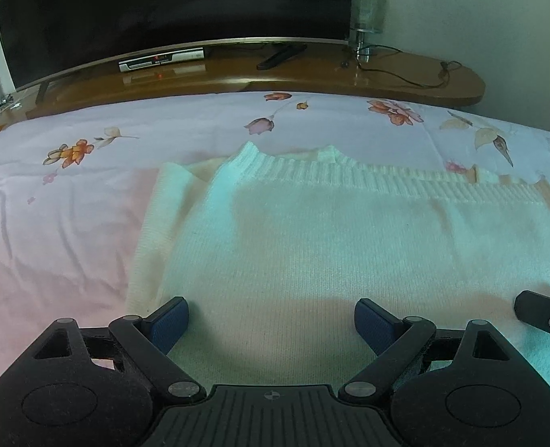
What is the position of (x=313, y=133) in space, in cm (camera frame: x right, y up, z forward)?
(3.9, 9.2, 29.7)

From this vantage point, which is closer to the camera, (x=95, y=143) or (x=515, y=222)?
(x=515, y=222)

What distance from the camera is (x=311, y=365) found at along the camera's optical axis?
136 millimetres

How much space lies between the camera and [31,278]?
17.3 centimetres

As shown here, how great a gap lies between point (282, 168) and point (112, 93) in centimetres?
72.9

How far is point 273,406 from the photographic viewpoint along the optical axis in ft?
0.180

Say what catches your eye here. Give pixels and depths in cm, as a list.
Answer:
- silver set-top box [162, 61]: 74.1 cm
- flowered bedsheet [51, 234]: 20.4 cm
- sweater [353, 258]: 18.3 cm

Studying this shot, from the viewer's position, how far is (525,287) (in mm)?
158

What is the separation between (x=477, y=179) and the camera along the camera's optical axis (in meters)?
0.243

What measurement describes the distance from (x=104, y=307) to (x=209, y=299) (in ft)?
0.237

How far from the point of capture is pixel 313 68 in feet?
2.197

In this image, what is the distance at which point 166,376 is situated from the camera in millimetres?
64

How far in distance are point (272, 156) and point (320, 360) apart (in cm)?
16.9

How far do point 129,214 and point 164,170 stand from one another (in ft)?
0.147

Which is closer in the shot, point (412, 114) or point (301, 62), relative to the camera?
point (412, 114)

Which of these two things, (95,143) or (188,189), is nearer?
(188,189)

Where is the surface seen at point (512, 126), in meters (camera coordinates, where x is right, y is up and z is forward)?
(0.376, 0.156, 0.348)

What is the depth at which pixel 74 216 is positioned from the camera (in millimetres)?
217
